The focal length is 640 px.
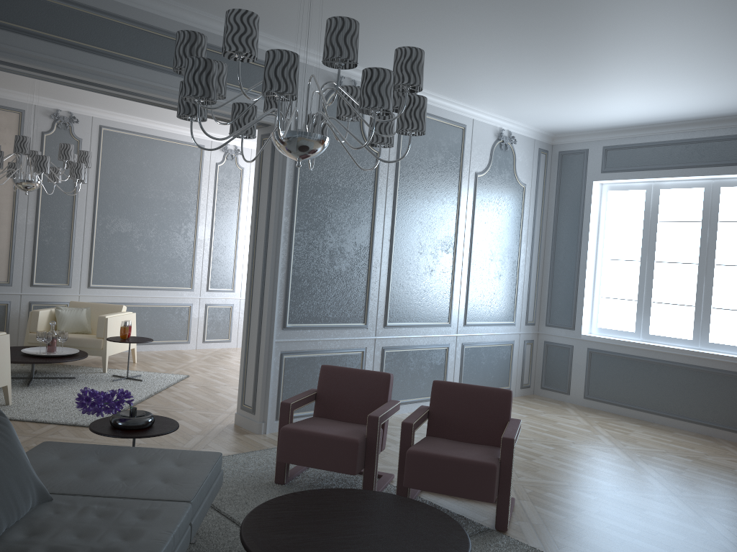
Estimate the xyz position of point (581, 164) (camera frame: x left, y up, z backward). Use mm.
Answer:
(-2171, 1021, -6513)

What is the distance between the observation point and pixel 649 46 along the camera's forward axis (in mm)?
3974

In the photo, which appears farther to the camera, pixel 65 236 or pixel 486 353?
pixel 65 236

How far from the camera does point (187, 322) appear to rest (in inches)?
315

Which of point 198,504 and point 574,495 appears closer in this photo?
point 198,504

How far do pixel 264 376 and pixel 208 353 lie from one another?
3.61 metres

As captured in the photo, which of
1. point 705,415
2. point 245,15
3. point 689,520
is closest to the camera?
point 245,15

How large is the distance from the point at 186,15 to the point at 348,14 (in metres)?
1.02

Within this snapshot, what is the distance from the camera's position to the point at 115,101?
262 inches

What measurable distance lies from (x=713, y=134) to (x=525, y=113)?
1.62 metres

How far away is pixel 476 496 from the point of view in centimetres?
302

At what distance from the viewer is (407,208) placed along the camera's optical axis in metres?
5.36

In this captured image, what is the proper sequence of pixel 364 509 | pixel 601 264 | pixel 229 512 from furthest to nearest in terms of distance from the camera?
pixel 601 264 → pixel 229 512 → pixel 364 509

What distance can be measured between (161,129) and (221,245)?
5.31 feet

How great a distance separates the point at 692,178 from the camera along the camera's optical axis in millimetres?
5802

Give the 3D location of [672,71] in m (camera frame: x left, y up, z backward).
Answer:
(-2.10, 1.34, -4.41)

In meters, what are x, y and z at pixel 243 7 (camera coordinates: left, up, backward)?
(0.75, 1.55, -3.84)

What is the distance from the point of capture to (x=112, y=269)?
7.35m

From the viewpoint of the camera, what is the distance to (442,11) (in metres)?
3.68

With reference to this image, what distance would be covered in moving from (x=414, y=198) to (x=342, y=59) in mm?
3336

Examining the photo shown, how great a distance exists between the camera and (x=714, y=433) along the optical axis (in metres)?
5.45

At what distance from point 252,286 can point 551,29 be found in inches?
104

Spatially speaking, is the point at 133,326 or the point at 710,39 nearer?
the point at 710,39
